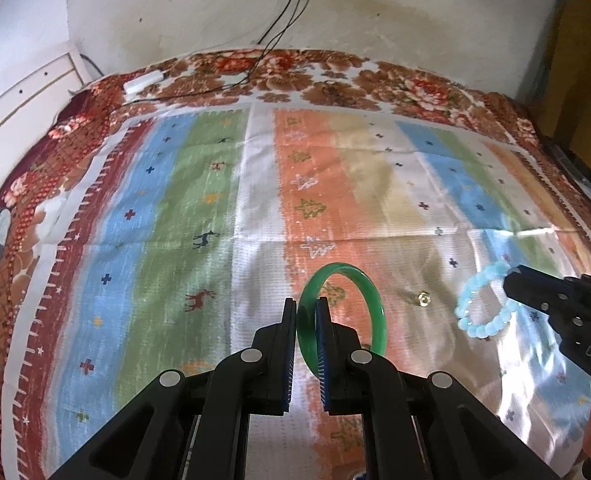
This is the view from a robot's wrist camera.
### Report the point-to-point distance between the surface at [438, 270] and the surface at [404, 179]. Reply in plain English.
That's roughly 19.3 cm.

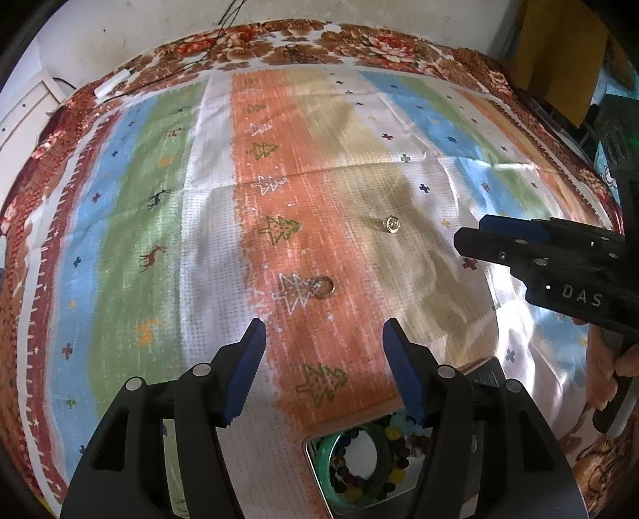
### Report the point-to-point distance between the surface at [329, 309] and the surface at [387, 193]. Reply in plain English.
That's roughly 16.2 cm.

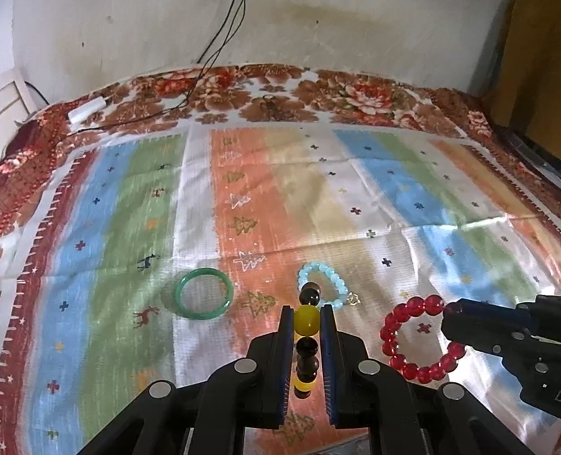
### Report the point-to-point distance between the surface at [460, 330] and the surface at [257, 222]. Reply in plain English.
That's roughly 33.6 cm.

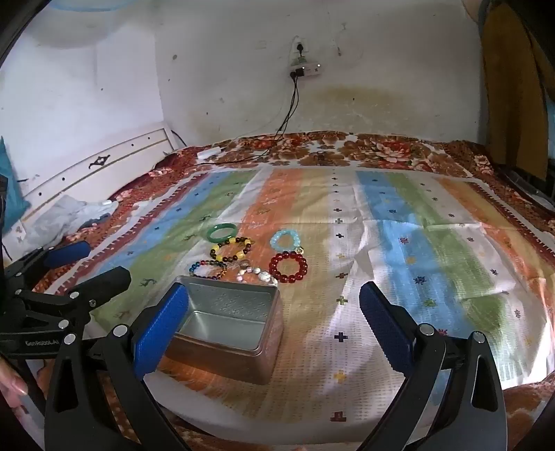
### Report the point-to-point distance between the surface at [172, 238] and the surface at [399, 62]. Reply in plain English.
That's roughly 130.1 cm.

